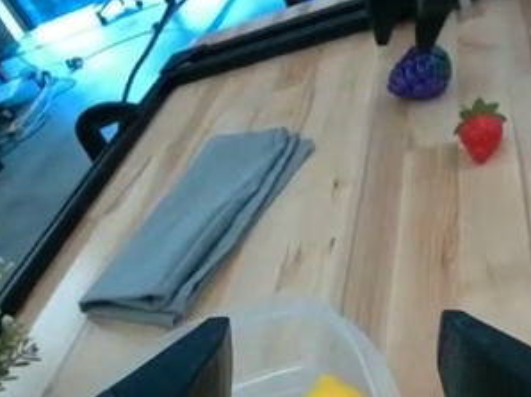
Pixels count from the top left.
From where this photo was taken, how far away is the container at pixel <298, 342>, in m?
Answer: 0.379 meters.
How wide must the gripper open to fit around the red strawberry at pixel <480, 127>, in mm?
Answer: 39 millimeters.
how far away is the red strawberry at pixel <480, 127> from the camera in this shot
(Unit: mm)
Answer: 437 millimeters.
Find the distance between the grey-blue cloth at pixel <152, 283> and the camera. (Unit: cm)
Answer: 44.6 centimeters.
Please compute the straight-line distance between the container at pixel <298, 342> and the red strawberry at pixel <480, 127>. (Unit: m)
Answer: 0.215 meters.
